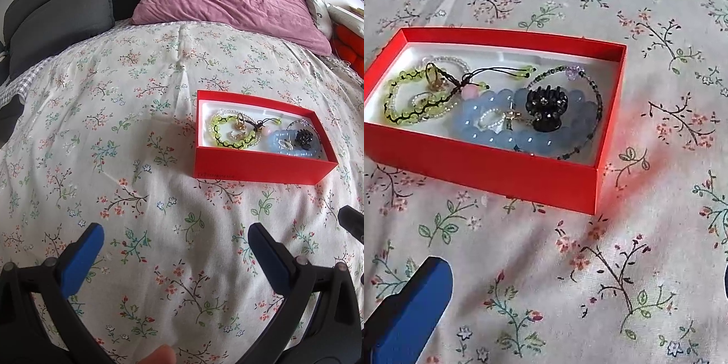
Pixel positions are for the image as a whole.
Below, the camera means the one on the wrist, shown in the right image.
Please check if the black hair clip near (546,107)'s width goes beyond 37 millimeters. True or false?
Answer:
False.
